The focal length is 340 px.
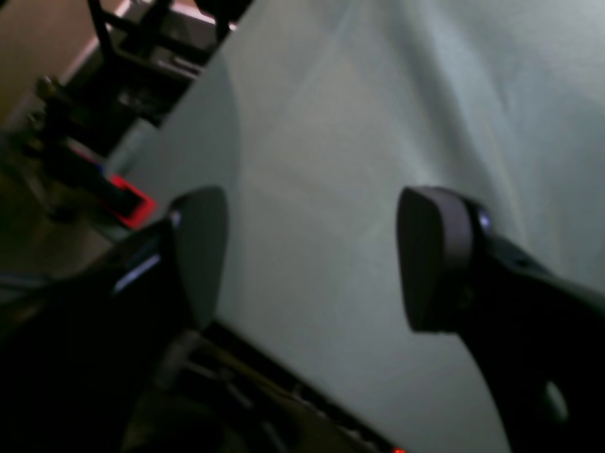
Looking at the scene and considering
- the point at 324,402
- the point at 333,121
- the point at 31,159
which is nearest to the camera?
the point at 324,402

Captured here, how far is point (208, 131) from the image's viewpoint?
30.1cm

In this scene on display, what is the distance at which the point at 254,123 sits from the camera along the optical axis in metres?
0.29

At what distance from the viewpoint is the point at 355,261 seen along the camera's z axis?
8.99 inches

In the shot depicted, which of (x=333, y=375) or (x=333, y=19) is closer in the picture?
(x=333, y=375)

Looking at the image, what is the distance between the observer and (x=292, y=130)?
0.28 m

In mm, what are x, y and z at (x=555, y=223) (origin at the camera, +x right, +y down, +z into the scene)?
(155, -2, 202)

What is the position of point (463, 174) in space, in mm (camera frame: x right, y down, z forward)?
(109, -35, 228)

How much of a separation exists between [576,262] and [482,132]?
10.3cm

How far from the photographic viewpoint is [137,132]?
0.34 m

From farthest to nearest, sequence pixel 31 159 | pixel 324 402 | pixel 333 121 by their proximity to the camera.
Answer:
pixel 31 159, pixel 333 121, pixel 324 402

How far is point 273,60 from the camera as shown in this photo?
0.31 meters

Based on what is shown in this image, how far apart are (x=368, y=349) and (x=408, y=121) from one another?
0.17m

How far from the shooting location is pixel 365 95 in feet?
0.89

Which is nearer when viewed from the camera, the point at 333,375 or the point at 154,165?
the point at 333,375

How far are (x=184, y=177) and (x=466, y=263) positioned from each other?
0.26 m

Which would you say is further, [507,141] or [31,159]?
[31,159]

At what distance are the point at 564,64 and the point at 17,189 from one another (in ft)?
6.22

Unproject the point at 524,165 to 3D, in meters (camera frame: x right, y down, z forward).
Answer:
(0.145, -0.040, 0.219)

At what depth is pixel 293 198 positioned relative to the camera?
0.26m

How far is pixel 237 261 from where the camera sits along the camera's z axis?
0.25 m

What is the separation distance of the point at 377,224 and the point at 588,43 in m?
0.20

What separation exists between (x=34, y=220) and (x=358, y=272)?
164.9 cm
